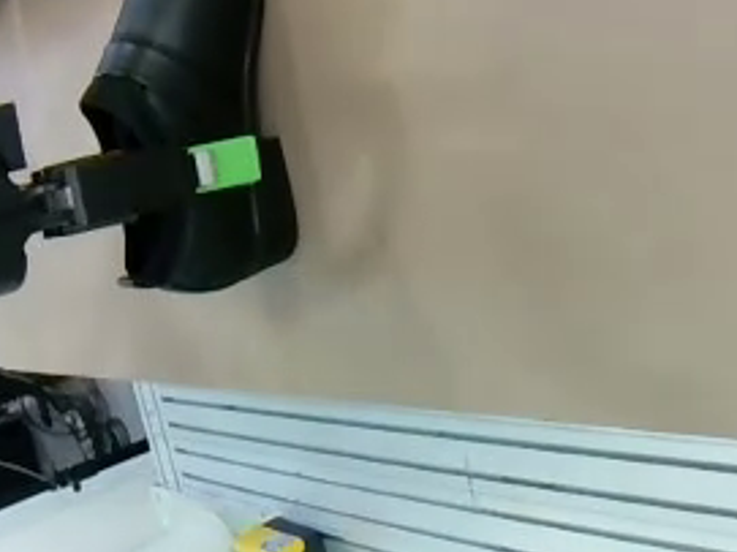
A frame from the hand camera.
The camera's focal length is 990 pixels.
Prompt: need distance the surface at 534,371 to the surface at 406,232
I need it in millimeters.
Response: 99

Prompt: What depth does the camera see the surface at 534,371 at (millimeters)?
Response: 468

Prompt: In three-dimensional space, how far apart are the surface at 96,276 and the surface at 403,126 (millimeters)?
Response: 397

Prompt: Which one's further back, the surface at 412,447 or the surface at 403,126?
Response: surface at 412,447

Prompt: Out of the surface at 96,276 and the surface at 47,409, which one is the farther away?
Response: surface at 47,409

